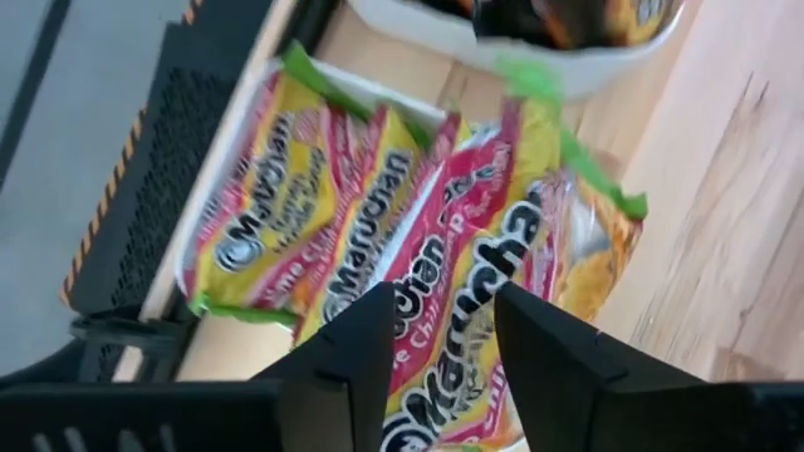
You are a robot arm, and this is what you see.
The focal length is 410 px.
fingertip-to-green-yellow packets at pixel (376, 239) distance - 9.0 cm
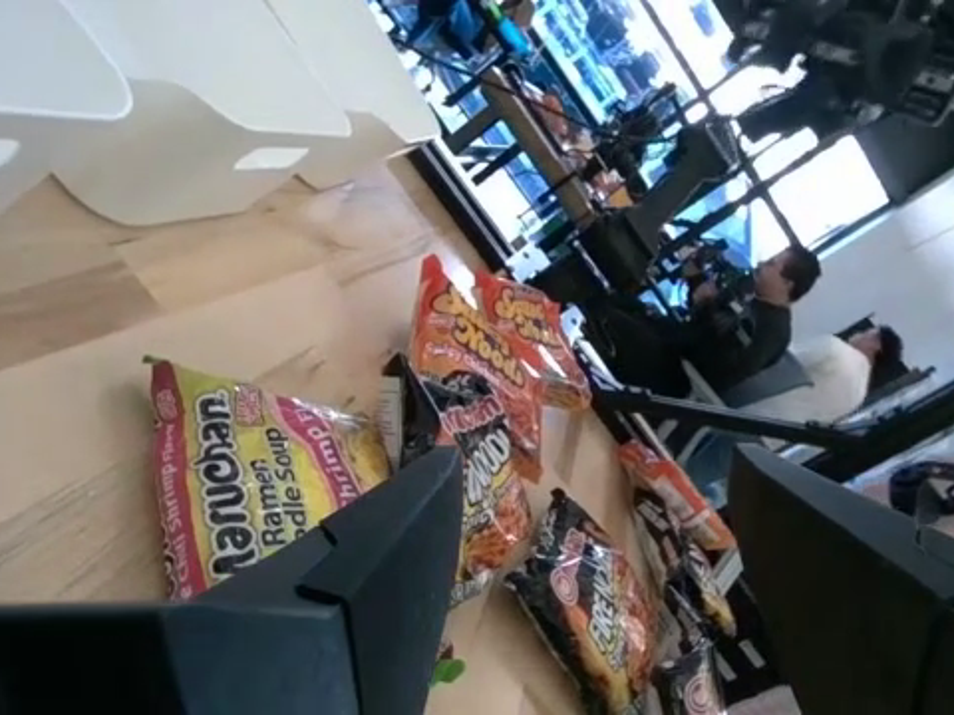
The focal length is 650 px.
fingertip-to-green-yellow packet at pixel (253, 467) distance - 17.6 cm
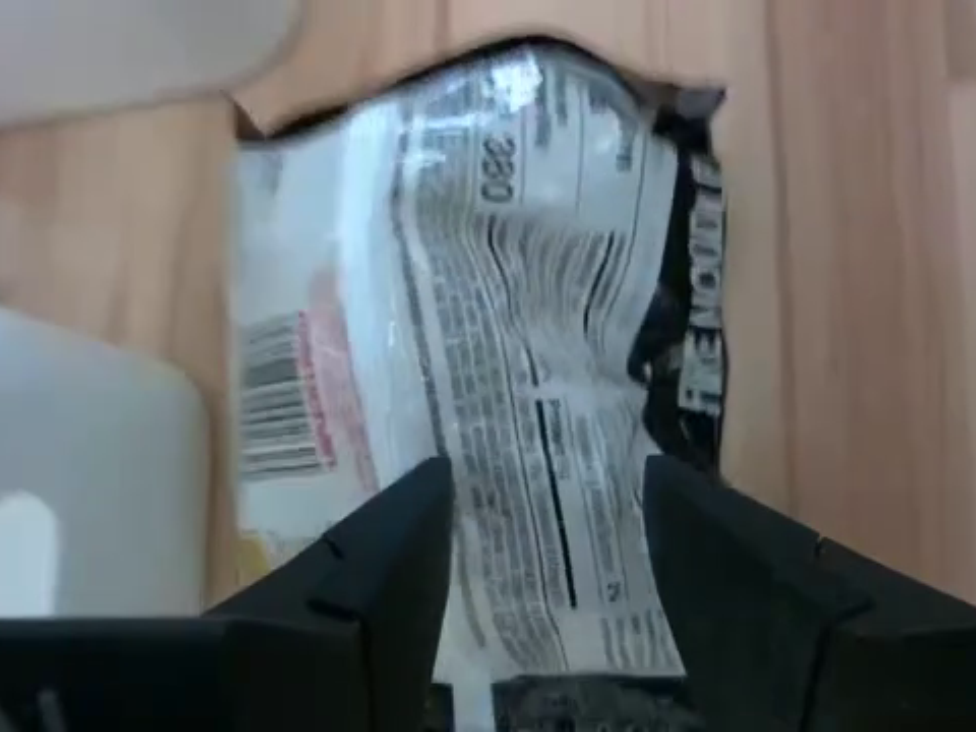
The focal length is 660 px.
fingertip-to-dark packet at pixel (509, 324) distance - 2.8 cm
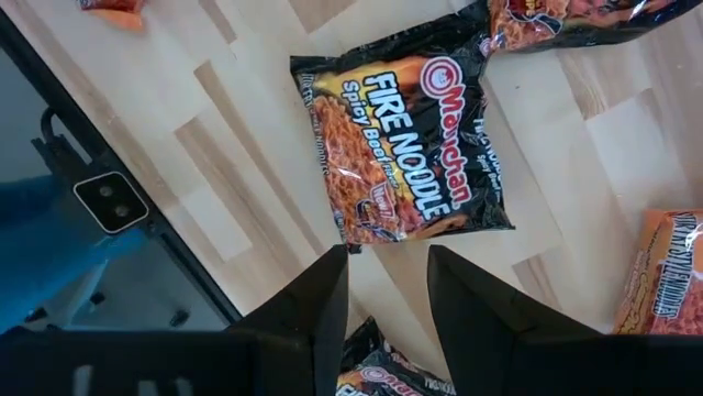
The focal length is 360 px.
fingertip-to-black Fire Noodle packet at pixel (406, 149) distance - 12.6 cm
